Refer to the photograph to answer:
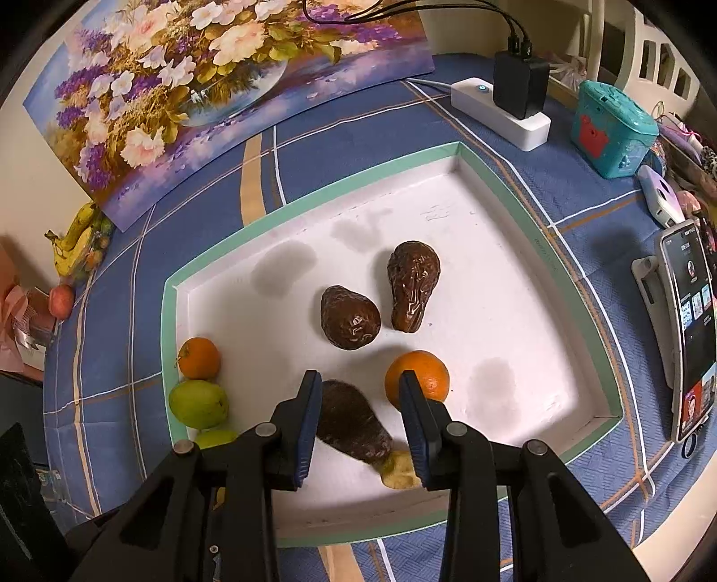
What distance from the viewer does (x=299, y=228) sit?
219 millimetres

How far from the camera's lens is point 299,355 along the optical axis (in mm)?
185

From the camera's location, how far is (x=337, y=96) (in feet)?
0.974

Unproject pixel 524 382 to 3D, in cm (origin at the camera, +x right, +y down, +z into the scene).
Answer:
(10.2, 4.6, 14.1)

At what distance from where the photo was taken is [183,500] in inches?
1.74

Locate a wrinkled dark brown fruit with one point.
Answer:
[354, 425]

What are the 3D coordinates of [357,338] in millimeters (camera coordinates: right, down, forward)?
(0, 17, 154)

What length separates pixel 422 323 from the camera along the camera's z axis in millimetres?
171

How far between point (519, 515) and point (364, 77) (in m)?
0.438

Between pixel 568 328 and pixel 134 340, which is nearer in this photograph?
pixel 568 328

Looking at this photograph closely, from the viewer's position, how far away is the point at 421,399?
0.090 metres

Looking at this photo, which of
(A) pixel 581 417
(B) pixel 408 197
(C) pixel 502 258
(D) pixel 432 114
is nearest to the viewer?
(A) pixel 581 417

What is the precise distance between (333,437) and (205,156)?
1.323 ft

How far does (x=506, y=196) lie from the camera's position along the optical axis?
161mm

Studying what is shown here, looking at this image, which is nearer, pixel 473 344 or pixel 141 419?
pixel 473 344

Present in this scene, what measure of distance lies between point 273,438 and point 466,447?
0.056m

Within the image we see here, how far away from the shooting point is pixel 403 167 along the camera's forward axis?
0.639 ft

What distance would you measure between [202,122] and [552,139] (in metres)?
0.438

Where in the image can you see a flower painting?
(179,90)
